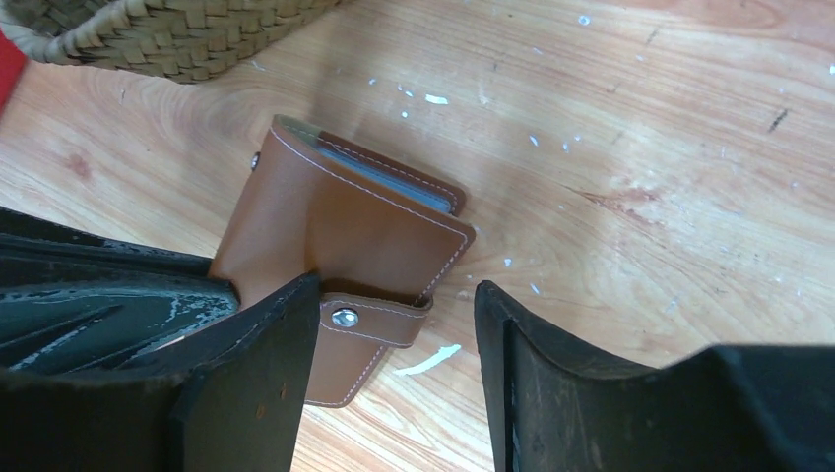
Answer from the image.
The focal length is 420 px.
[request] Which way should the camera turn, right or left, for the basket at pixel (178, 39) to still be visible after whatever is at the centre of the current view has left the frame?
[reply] Left.
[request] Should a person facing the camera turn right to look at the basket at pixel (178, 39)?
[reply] Yes.
